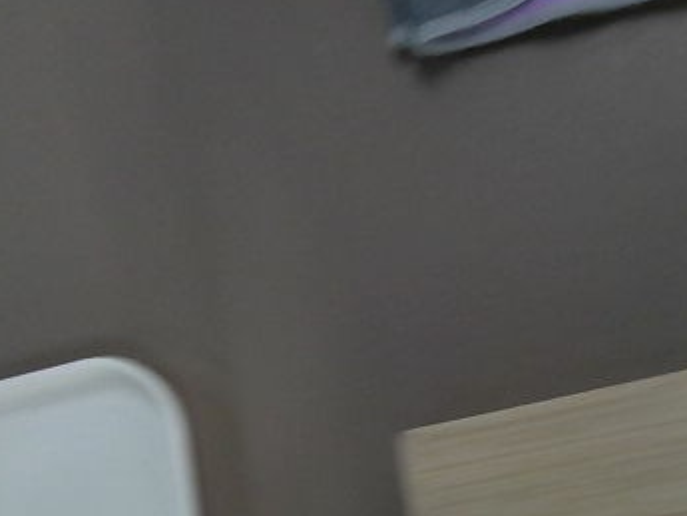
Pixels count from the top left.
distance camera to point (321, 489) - 315 mm
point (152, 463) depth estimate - 336 mm
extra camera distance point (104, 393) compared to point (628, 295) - 52 mm
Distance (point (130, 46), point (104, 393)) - 133 mm
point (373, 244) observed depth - 323 mm
